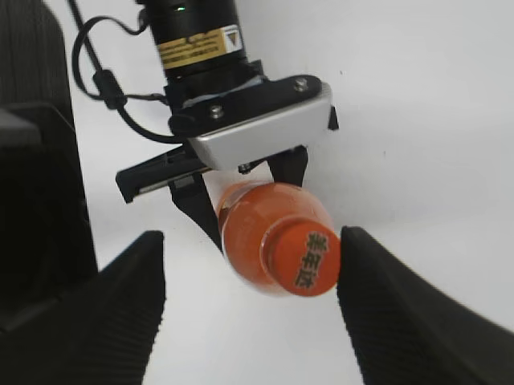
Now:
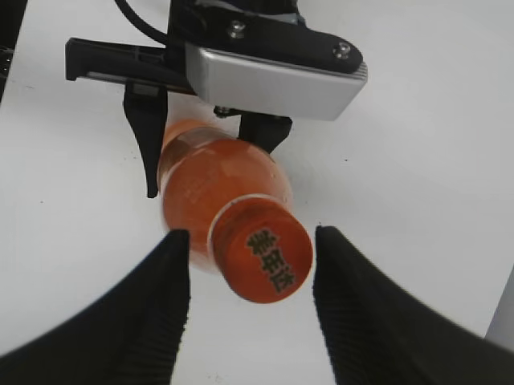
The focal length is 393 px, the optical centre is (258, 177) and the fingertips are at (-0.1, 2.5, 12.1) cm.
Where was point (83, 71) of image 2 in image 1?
[135, 191]
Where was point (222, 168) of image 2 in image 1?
[255, 212]
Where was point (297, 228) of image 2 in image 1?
[324, 232]
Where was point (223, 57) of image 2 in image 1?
[215, 134]
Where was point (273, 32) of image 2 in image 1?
[245, 98]
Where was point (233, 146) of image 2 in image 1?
[259, 191]
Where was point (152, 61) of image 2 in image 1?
[179, 158]
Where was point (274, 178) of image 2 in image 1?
[297, 200]
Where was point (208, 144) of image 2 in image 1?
[240, 198]
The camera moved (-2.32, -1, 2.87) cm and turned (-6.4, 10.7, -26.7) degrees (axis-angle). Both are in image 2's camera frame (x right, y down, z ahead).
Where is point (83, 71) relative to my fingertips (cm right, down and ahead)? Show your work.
Match in image 1: (135, 191)
Lens distortion: small, but there's too little parallax to triangulate reliably
Depth ~ 21.0 cm
Right of the camera = (x - centre x) * depth / focal length = (83 - 258) * 21.0 / 393 = -9.4 cm
Down from the camera = (y - centre y) * depth / focal length = (71 - 177) * 21.0 / 393 = -5.7 cm
Offset = (right, down, depth) - fingertips = (-9.4, -5.7, 21.0) - (-0.1, 2.5, 12.1) = (-9.3, -8.2, 8.9) cm
Is that point where the fingertips would close? no
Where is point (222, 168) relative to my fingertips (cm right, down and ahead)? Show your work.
Match in image 1: (255, 212)
Lens distortion: small
Without the rotation = (255, 212) rotated by (6.4, -10.7, 26.7) degrees = (178, 147)
Parallax in x = 178 - 222 = -44 px
Pixels from centre = 178 - 258 = -80 px
Depth = (focal length * move right - pixels from centre * move ahead) / parallax = (393 * (-2.32) - (-80) * 2.87) / (-44) = (-911.76 - (-229.6)) / (-44) = -682.16 / (-44) = 15.5 cm
Right of the camera = (x - centre x) * depth / focal length = (222 - 258) * 15.5 / 393 = -1.4 cm
Down from the camera = (y - centre y) * depth / focal length = (168 - 177) * 15.5 / 393 = -0.4 cm
Offset = (right, down, depth) - fingertips = (-1.4, -0.4, 15.5) - (-0.1, 2.5, 12.1) = (-1.3, -2.9, 3.4) cm
Is that point where the fingertips would close? no
